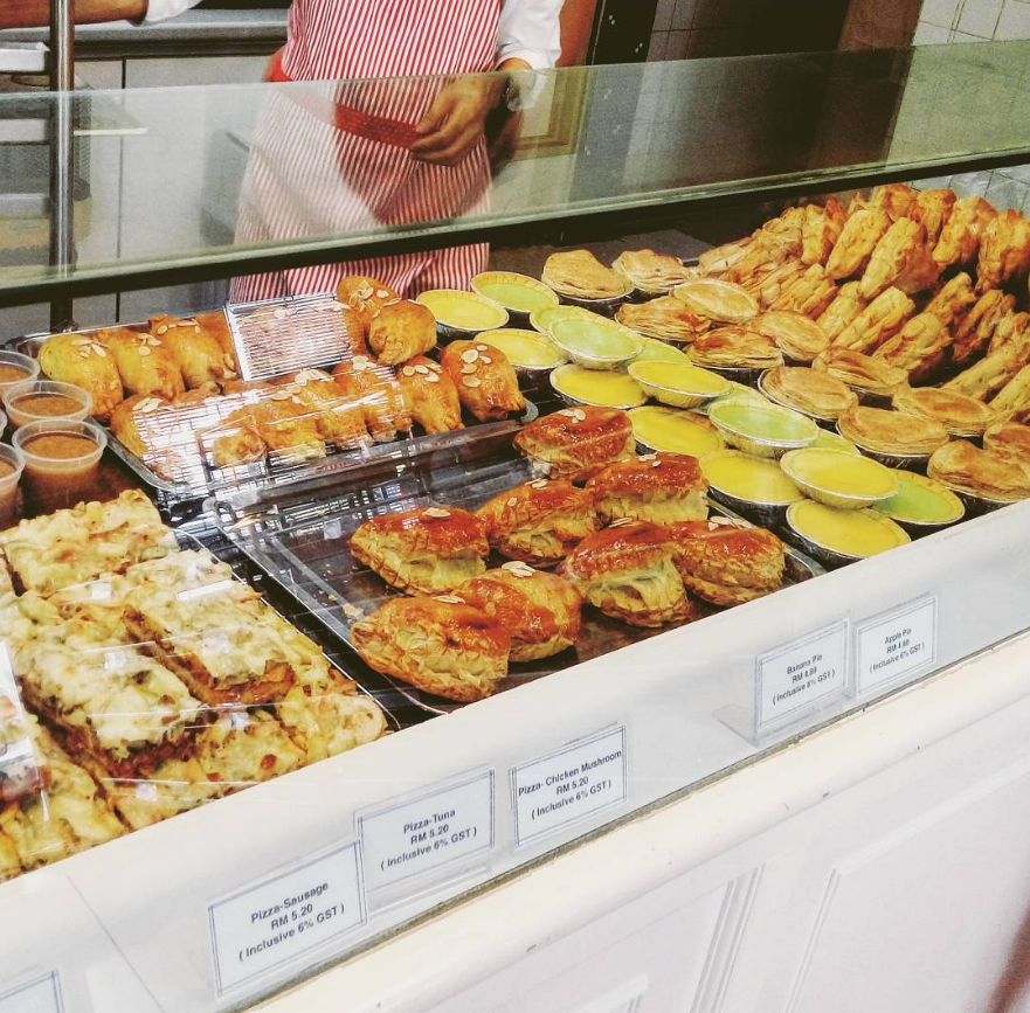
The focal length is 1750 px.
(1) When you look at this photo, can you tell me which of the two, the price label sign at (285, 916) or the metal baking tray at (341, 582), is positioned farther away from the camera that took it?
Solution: The metal baking tray.
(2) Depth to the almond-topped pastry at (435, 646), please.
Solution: Approximately 42.7 inches.
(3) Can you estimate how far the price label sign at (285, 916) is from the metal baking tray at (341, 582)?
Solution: Approximately 11.7 inches.
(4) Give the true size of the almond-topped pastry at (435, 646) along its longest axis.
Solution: Approximately 3.9 inches.
